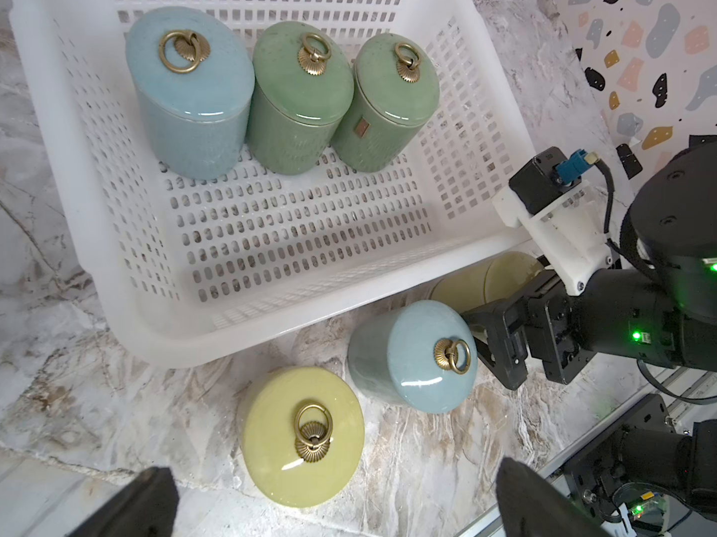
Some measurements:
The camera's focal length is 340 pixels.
Input: Determine if the white basket seen at 220,263 is positioned left of the end effector.
A) No B) Yes
Output: B)
Input: Determine if the green canister seen at 397,82 is positioned left of the end effector.
A) Yes B) No
Output: B)
Input: Determine if the blue tea canister seen at 190,65 is positioned left of the end effector.
A) Yes B) No
Output: A)
Input: Up or down, in the image from the gripper's camera, to point the fingers at the green canister seen at 397,82?
A) down B) up
Output: B)
Input: How much further along its pointing direction must the tool tip go to reach the level of the white basket seen at 220,263?
A) 2.9 inches B) 4.8 inches C) 8.1 inches
Output: C)
Input: How much further along its pointing direction must the tool tip go to reach the level of the blue tea canister seen at 190,65?
A) 7.2 inches B) 12.6 inches
Output: A)
Input: Should the arm shift up or down, in the image from its camera, to be aimed at the blue tea canister seen at 190,65?
A) up B) down
Output: A)
